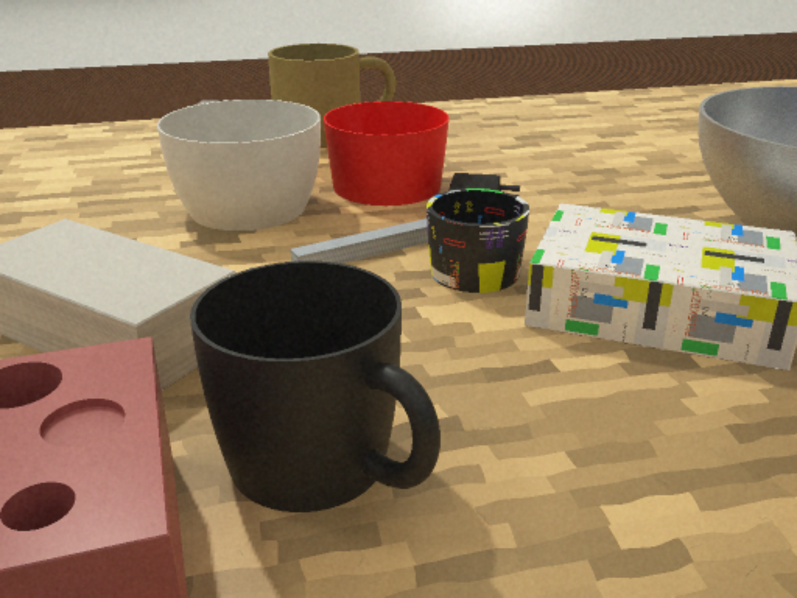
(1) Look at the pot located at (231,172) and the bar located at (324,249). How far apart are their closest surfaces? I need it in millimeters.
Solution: 57
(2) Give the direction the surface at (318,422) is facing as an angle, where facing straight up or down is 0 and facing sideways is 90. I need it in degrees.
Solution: 86
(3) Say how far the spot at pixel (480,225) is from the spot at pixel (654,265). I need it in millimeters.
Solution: 96
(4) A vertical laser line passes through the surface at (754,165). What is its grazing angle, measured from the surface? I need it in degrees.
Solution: 12
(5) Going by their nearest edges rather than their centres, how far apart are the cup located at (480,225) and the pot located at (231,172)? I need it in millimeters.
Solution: 106
